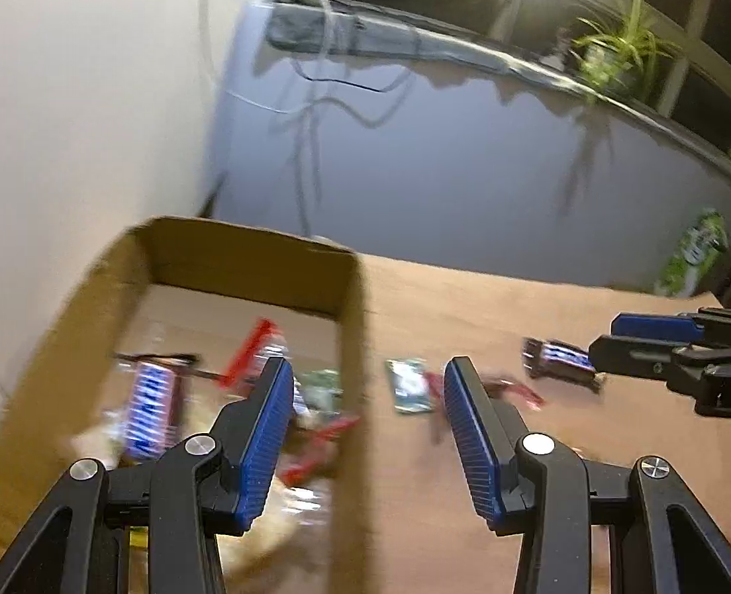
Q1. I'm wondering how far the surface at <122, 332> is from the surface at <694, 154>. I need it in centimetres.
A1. About 114.0 cm apart.

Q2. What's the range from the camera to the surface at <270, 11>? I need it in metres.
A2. 0.538 m, roughly.

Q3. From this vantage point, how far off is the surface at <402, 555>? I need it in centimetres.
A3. 19.1 cm or so.

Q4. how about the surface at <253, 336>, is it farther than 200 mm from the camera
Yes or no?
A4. yes

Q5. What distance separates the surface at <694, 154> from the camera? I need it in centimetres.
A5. The surface at <694, 154> sits about 71.5 cm away.

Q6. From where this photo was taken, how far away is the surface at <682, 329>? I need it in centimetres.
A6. Looks like 18.1 cm.

